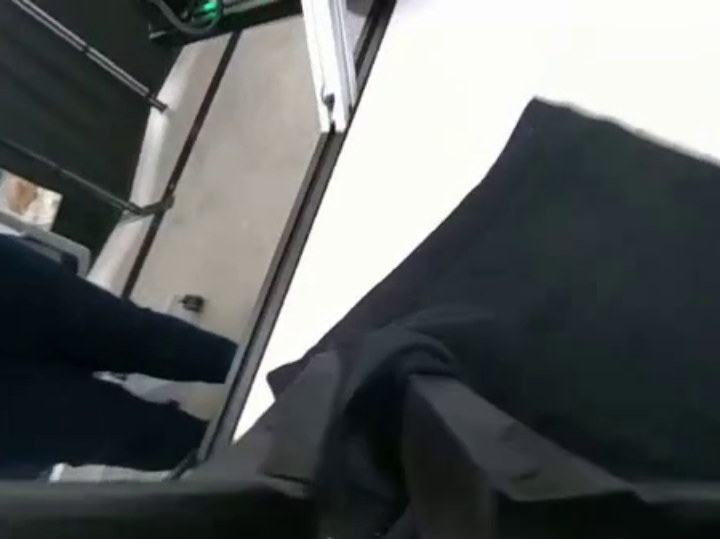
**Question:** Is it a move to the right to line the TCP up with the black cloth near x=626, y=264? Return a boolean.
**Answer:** true

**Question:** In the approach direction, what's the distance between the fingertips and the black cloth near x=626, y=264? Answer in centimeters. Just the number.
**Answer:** 9.3

